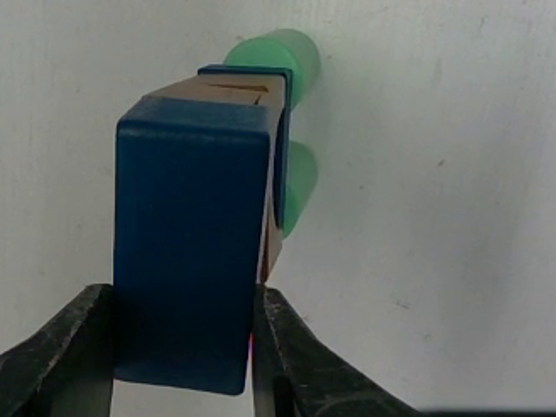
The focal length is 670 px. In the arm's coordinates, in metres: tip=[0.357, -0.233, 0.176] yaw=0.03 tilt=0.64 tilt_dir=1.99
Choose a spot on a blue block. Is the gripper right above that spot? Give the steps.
Blue block: at (193, 159)
Where the gripper would land: (184, 303)
Gap right in the picture: about 0.005 m
Gap up in the picture: about 0.035 m
Picture right, in the arm's axes = (cos(yaw), sin(yaw)) = (cos(0.03), sin(0.03)) = (1.000, 0.030)
Picture up, in the arm's axes = (-sin(yaw), cos(yaw)) = (-0.030, 1.000)
Move = gap right * picture right + gap up * picture up = 0.005 * (1.000, 0.030) + 0.035 * (-0.030, 1.000) = (0.004, 0.035) m
Target = tip + move = (0.357, -0.233) + (0.004, 0.035) = (0.361, -0.198) m
Length of the move = sqrt(0.004^2 + 0.035^2) = 0.035 m
Lined up (within 0.02 m)? 0.035 >= 0.02, so no
